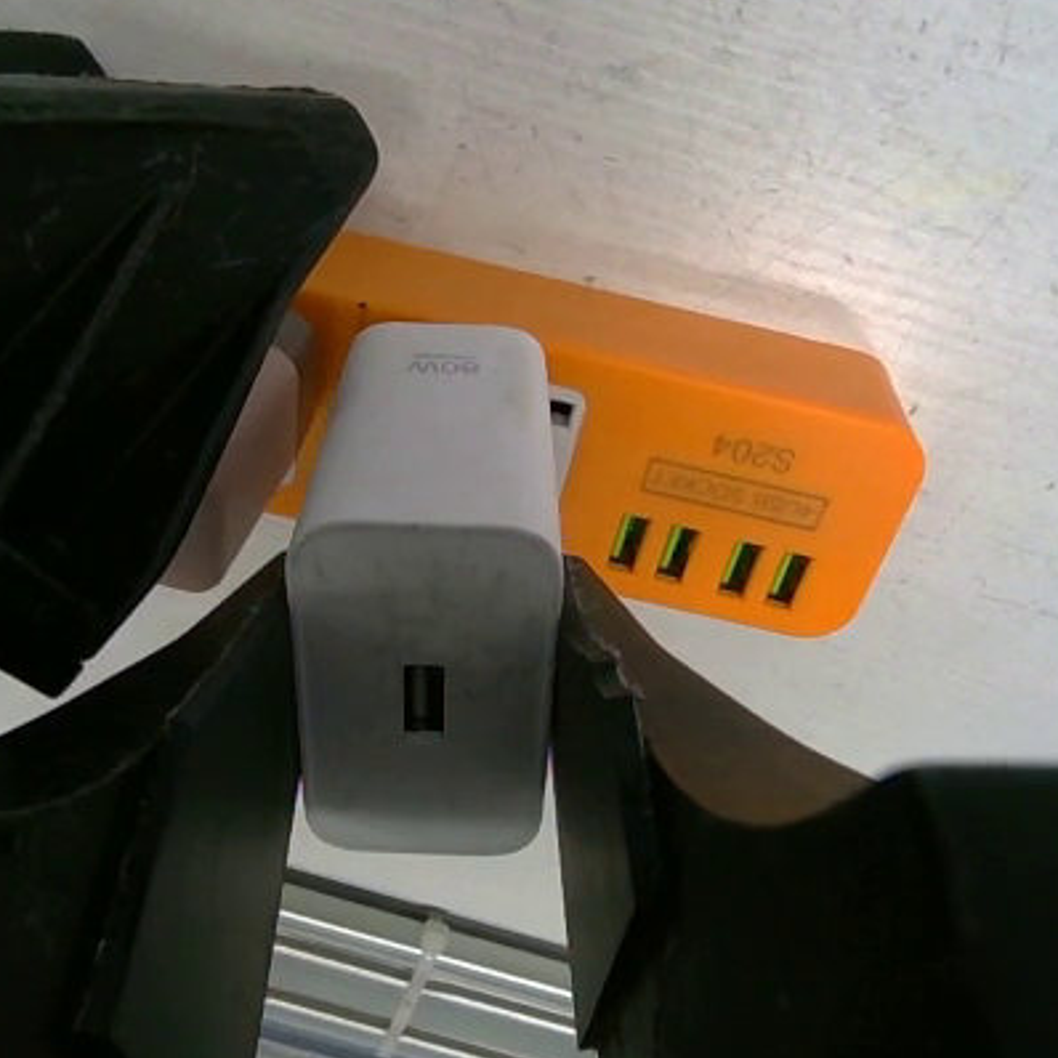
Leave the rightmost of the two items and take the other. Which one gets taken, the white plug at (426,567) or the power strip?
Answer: The white plug
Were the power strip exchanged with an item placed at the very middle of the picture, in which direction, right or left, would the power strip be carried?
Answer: Left
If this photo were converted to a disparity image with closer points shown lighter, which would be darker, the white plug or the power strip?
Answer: The power strip
